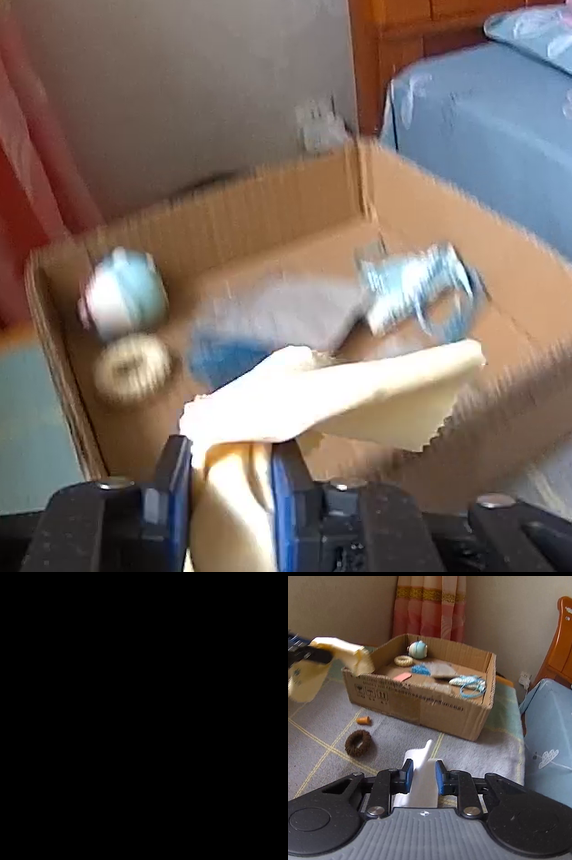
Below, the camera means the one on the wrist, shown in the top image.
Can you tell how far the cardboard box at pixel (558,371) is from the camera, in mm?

272 millimetres

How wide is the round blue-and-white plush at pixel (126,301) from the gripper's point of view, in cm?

5.5 centimetres

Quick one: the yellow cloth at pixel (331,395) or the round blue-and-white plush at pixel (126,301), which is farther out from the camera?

the round blue-and-white plush

